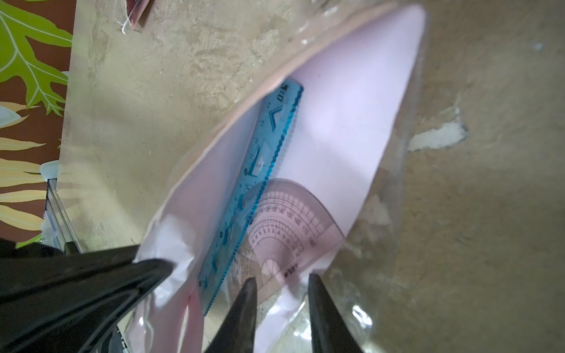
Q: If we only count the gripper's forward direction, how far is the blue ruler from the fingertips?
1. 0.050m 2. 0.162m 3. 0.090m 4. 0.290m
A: 1
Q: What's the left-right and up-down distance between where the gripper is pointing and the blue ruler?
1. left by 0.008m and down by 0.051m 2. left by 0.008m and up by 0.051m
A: 2
